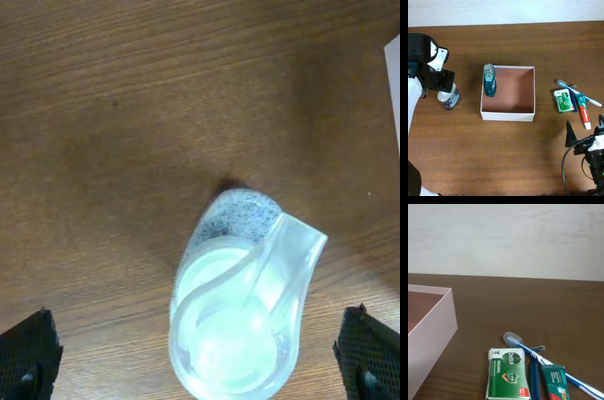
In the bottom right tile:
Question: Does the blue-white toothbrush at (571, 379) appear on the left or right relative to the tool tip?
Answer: right

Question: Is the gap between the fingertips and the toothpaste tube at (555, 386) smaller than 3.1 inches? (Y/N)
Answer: N

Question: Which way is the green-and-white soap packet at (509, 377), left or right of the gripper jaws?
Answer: right

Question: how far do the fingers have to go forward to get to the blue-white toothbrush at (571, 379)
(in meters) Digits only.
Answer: 0.134

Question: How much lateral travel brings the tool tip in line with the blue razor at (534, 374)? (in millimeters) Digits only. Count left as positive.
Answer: -51

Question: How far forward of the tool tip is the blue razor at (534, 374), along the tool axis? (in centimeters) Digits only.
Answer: 13.6

